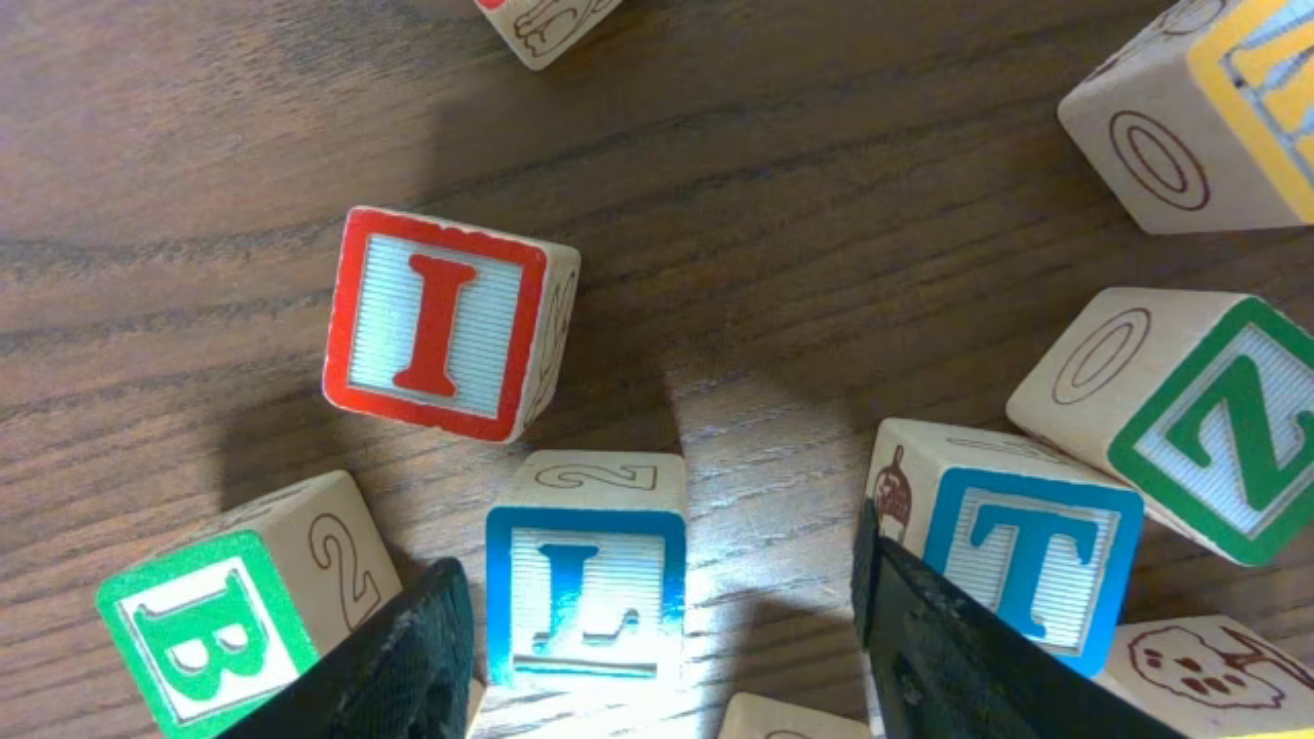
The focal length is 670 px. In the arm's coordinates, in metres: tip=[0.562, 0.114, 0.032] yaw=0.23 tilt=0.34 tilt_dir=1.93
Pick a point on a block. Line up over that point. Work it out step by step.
Block: pixel (454, 296)
Going straight down, the gripper lands at: (650, 597)
Error right in the image ≈ -0.028 m
Error up in the image ≈ 0.044 m
Image right, in the arm's axes = (cos(yaw), sin(yaw)) = (cos(0.23), sin(0.23)) = (0.974, 0.228)
Image up, in the arm's axes = (-sin(yaw), cos(yaw)) = (-0.228, 0.974)
Move = error right × image right + error up × image up = -0.028 × (0.974, 0.228) + 0.044 × (-0.228, 0.974) = (-0.037, 0.036) m
New position = tip + move = (0.562, 0.114) + (-0.037, 0.036) = (0.525, 0.150) m
Distance to move = √((-0.037)² + 0.036²) = 0.052 m
Lined up before the move (within 0.02 m)? 0.052 ≥ 0.02, so no
